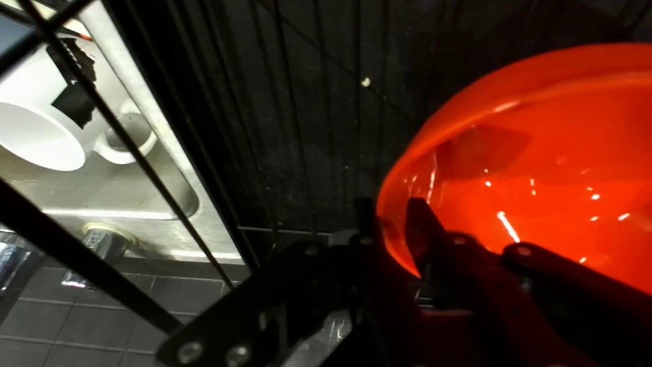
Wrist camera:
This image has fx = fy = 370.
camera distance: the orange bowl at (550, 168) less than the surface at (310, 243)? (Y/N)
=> N.
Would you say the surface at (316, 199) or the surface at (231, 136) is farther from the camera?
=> surface at (316, 199)
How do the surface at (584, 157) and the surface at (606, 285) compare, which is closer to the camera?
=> surface at (606, 285)
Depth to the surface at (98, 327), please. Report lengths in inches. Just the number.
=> 17.9
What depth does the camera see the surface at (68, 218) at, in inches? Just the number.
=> 15.1
